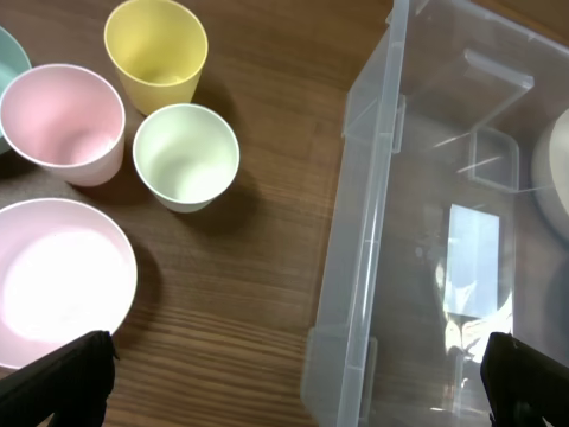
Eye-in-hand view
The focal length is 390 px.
> Where in the image do you see the round pink bowl, and how far from the camera (in inches)? (Use 'unknown' if it's out of view.)
[40, 281], 12.4 inches
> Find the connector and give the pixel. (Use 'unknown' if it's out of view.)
unknown
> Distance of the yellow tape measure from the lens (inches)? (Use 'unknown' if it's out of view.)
unknown
> From where this photo was taken, how far away is the point at [313, 57] (inches)?
17.1 inches
